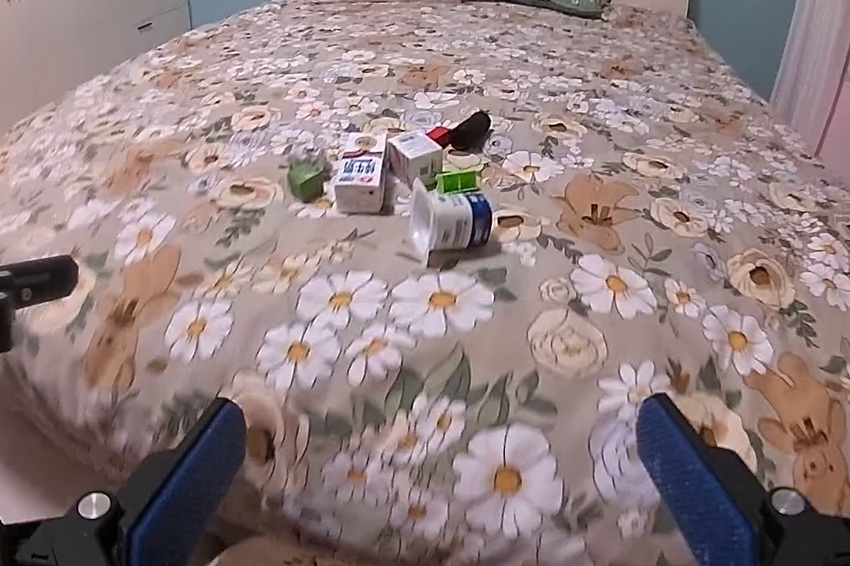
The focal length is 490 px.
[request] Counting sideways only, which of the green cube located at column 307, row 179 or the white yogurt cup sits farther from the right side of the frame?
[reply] the green cube
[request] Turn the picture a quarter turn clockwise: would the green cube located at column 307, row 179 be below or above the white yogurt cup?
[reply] above
